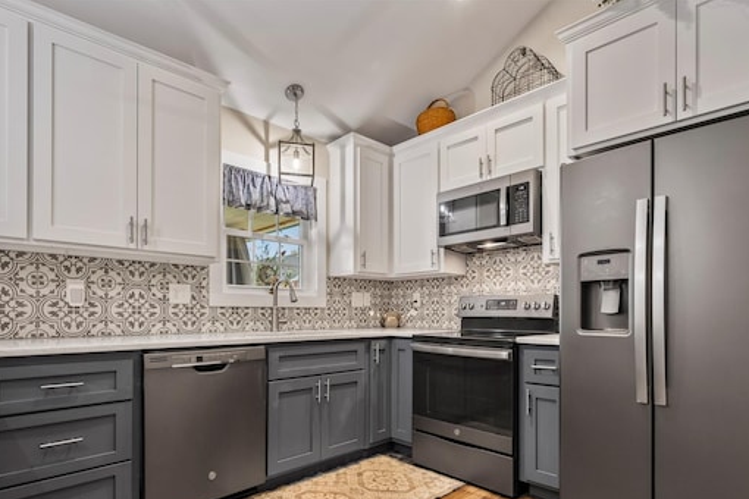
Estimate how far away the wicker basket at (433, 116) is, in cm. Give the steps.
Opposite edges: (415, 129), (455, 112)
Real span: about 33.2 cm
Span in the image = sqrt((455 - 415)^2 + (129 - 112)^2) = 43 px
Focal length: about 460 px
Distance from the camera = focal length * real span / span in the image = 460 * 33.2 / 43 = 355.2 cm
